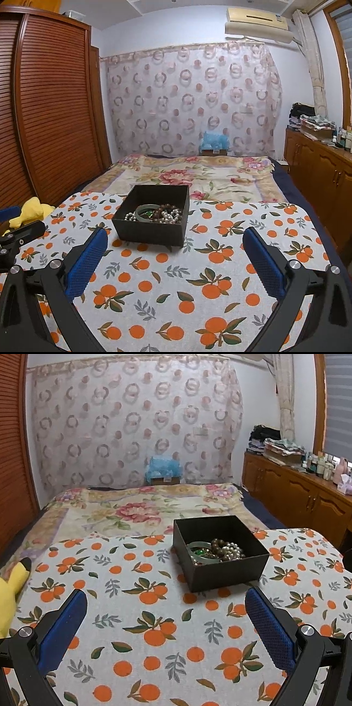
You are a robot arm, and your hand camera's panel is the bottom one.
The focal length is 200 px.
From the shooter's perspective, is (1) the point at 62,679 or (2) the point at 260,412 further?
(2) the point at 260,412

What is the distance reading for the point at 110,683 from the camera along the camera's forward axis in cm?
16.0

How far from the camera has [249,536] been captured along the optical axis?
0.337 meters

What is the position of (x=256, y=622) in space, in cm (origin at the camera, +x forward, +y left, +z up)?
(9.5, -4.5, -5.1)

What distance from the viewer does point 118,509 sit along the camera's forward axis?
1.199 m

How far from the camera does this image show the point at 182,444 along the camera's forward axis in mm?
2017

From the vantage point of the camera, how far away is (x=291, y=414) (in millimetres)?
1621

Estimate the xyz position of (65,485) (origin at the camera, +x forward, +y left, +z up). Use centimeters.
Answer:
(193.2, 124.0, 50.6)

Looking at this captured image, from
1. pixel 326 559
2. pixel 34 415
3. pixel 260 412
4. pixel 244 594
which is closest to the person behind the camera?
pixel 244 594

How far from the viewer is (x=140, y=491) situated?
1.393 m

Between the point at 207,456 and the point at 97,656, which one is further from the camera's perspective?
the point at 207,456

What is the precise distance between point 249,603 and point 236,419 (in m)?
2.328

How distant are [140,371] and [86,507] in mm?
1530

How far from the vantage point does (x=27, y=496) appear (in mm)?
975

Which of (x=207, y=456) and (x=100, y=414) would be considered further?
(x=207, y=456)

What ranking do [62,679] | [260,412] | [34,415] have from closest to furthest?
[62,679] < [34,415] < [260,412]

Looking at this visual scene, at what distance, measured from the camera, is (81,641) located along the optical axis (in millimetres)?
202

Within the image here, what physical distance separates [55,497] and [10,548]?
66.5 cm

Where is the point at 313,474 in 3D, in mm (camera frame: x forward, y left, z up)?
(1424, -1253, 503)

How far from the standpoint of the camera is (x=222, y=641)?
8.56 inches

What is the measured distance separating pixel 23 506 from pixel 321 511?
2030 mm

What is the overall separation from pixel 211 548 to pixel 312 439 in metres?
2.027

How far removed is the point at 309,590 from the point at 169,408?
6.777 feet
